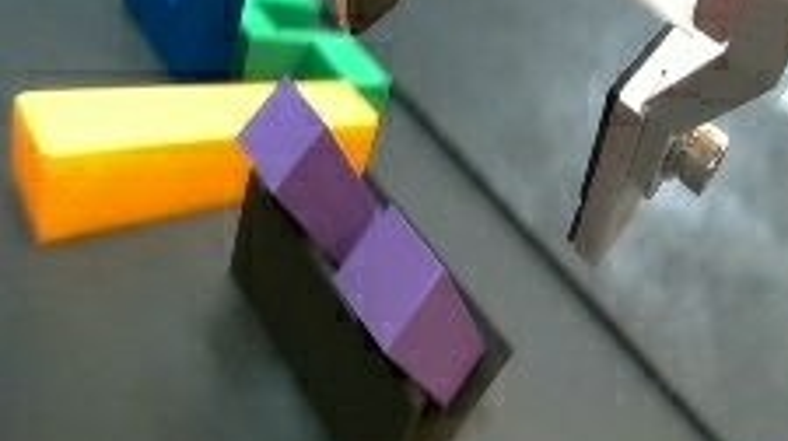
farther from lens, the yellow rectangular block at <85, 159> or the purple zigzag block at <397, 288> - the yellow rectangular block
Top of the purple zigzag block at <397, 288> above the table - 9.1 centimetres
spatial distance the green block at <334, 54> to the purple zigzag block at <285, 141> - 22.3 centimetres
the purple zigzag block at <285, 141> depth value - 22.2 centimetres
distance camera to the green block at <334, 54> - 43.3 centimetres
